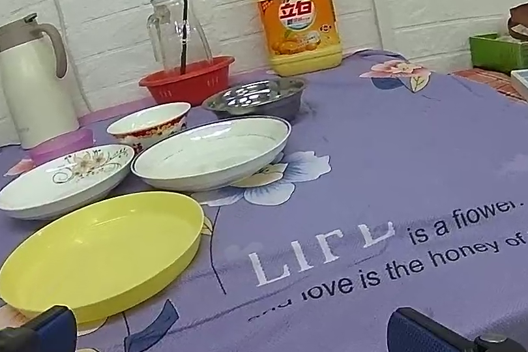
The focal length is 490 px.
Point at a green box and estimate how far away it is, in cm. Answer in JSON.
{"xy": [489, 52], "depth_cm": 92.2}
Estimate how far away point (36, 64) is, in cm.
84.5
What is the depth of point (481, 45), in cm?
94.6
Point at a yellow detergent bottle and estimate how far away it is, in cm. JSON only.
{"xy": [297, 14], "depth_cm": 85.4}
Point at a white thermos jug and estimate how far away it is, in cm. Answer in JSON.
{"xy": [32, 58], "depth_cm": 84.2}
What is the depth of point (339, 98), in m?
0.663
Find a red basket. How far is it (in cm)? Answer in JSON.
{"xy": [203, 78], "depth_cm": 82.1}
